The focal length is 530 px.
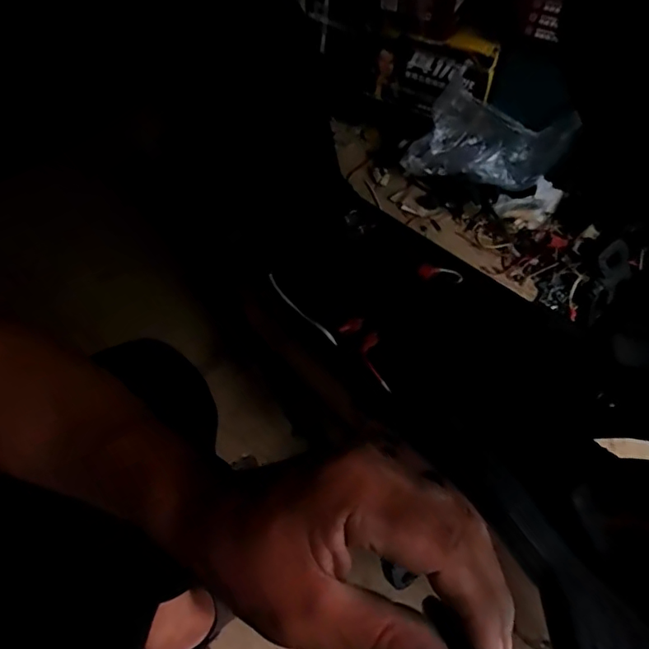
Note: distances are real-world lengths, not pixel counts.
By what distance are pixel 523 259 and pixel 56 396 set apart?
42.19 inches

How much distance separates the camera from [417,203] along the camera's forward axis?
1.28 meters

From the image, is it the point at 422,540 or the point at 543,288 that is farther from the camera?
the point at 543,288

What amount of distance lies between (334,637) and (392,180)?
122.4 cm

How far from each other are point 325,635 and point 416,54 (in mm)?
1313

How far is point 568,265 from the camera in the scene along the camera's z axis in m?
1.14

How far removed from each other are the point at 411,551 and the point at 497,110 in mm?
1191

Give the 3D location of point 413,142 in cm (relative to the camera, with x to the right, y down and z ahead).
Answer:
(21.4, -44.4, 131.6)

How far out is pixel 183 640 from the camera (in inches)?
25.03

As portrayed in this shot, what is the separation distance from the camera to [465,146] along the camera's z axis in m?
1.21

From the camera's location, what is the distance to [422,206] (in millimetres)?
1282

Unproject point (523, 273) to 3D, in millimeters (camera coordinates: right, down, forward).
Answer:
(425, -108, 1163)

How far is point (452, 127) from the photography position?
1222 millimetres

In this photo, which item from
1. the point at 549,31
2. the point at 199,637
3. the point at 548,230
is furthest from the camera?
the point at 548,230

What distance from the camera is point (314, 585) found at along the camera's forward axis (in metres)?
0.20

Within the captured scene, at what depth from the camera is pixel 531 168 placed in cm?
120.8

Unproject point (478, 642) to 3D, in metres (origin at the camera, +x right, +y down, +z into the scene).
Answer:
(0.058, 0.120, 0.198)

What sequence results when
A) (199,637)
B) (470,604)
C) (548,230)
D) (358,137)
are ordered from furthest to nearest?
1. (358,137)
2. (548,230)
3. (199,637)
4. (470,604)

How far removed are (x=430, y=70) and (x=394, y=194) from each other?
0.29 m

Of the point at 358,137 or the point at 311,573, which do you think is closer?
the point at 311,573

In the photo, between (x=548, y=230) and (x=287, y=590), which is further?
(x=548, y=230)

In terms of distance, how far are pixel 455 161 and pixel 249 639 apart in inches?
40.42

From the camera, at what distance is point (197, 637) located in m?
0.65
